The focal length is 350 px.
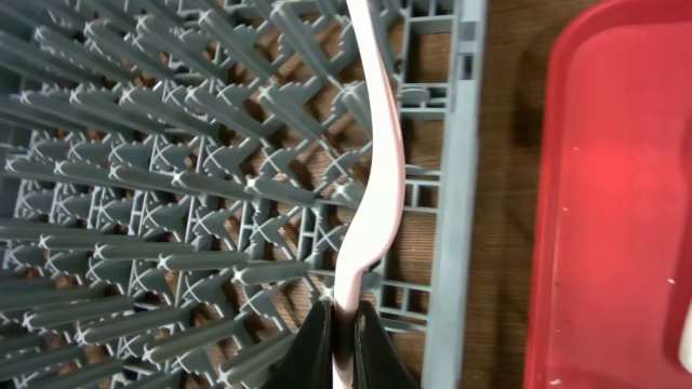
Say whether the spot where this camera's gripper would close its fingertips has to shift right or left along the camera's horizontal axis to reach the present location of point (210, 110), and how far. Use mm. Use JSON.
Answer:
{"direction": "left", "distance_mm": 88}

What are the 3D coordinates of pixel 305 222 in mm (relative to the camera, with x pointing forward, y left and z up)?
(264, 30, -20)

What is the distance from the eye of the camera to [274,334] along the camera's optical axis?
27.5cm

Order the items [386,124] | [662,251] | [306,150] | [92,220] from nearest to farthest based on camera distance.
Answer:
[386,124] < [662,251] < [306,150] < [92,220]

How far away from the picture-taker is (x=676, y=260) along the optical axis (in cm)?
20.5

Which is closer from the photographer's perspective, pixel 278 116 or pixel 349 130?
pixel 278 116

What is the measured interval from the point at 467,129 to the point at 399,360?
4.68 inches

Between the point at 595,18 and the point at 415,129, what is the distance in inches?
5.36

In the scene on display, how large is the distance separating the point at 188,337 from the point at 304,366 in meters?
0.206

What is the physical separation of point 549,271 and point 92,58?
0.404m

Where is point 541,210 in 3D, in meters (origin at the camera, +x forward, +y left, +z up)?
(0.227, -0.127, -0.009)

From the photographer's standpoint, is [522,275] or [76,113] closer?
[522,275]

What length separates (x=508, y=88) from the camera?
0.250 m

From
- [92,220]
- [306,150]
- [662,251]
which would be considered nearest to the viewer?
[662,251]

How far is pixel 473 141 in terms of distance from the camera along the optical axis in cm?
15.5

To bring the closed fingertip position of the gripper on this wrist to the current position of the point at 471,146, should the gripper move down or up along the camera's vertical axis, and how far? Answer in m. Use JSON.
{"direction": "up", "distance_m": 0.055}

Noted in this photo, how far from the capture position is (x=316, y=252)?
0.844ft

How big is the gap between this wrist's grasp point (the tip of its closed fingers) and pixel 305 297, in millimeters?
183

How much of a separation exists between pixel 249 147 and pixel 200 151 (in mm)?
46

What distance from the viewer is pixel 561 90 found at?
23.5cm

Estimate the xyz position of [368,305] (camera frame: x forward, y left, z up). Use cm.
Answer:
(8.9, -0.6, -2.8)

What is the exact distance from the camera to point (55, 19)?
339 mm

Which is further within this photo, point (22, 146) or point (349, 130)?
point (22, 146)

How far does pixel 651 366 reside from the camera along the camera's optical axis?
20.2 cm

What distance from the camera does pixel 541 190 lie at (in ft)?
0.751

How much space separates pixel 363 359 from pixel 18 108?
1.324 feet

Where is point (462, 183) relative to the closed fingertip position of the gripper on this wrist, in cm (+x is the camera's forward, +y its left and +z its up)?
(5.8, -5.2, 3.9)
